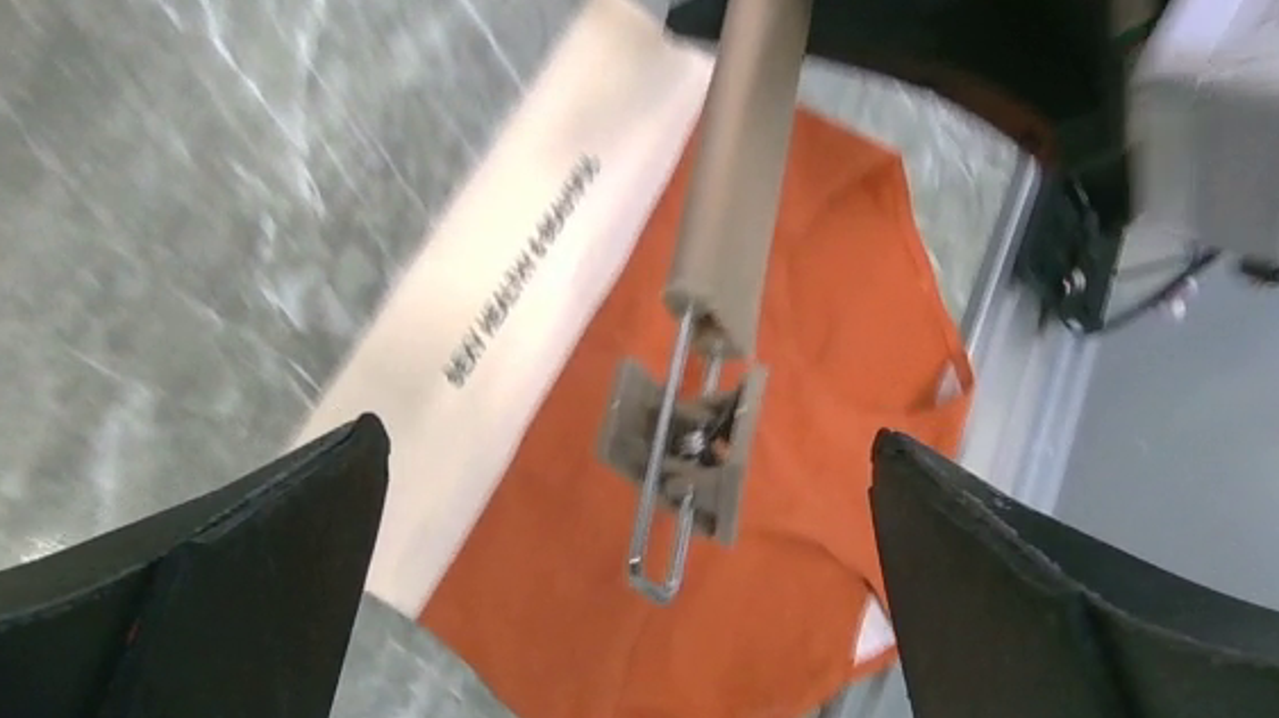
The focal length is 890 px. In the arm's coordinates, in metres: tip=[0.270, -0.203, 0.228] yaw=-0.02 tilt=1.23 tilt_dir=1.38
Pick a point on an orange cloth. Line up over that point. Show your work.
Orange cloth: at (632, 682)
Where the gripper would land: (585, 464)
Gap right in the picture ~ 0.100 m
Gap up in the picture ~ -0.052 m
Picture right, in the arm's axes = (cos(yaw), sin(yaw)) = (cos(-0.02), sin(-0.02)) = (1.000, -0.020)
Picture up, in the arm's axes = (-sin(yaw), cos(yaw)) = (0.020, 1.000)
Move = gap right * picture right + gap up * picture up = 0.100 * (1.000, -0.020) + (-0.052) * (0.020, 1.000) = (0.099, -0.054) m
Goal = tip + move = (0.270, -0.203) + (0.099, -0.054) = (0.369, -0.257) m
Length of the move = sqrt(0.099**2 + (-0.054)**2) = 0.113 m
Lined up before the move (within 0.02 m)? 0.113 >= 0.02, so no
